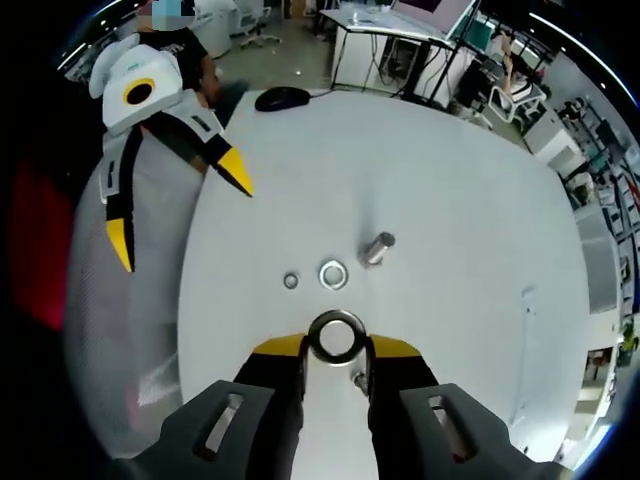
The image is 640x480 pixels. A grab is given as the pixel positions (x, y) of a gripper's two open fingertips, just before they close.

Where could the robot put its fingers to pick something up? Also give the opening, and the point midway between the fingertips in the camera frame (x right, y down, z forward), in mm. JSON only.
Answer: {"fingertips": [[364, 237], [388, 262]], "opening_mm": 39, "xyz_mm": [53, 7, 228]}

